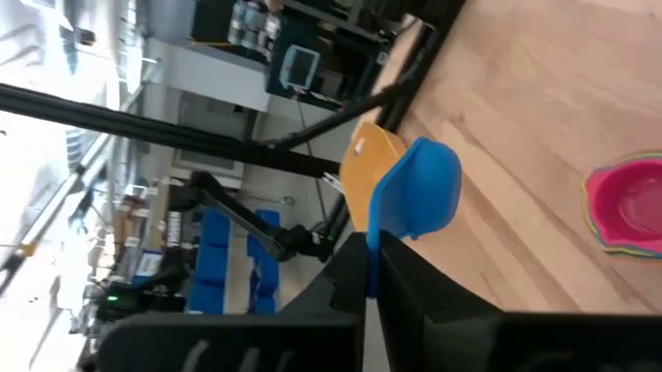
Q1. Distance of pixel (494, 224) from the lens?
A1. 418 millimeters

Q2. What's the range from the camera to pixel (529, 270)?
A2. 365 millimeters

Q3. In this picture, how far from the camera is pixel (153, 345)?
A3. 36 millimeters

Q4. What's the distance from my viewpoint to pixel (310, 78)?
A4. 2548 millimeters

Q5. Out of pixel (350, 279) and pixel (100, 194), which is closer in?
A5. Pixel (350, 279)

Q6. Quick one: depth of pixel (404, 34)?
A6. 710 millimeters

